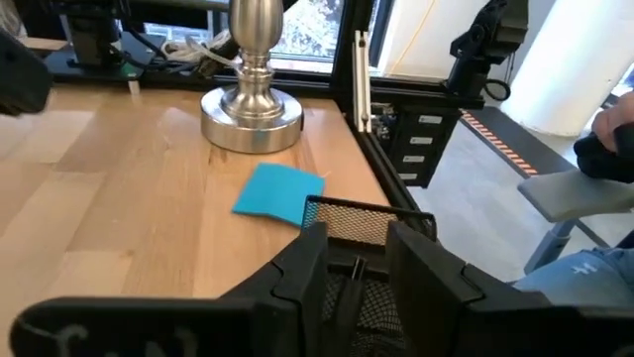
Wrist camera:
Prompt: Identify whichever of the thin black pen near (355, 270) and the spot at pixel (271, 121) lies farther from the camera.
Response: The spot at pixel (271, 121) is further.

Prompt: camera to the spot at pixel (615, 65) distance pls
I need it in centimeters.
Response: About 217.7cm from the camera.

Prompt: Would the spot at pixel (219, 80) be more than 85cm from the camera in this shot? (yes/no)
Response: No.

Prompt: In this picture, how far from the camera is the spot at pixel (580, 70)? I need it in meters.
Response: It's about 2.284m away.

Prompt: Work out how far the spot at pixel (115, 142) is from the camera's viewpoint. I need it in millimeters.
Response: That's 353mm.

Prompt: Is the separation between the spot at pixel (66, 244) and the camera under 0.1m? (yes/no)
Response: No.

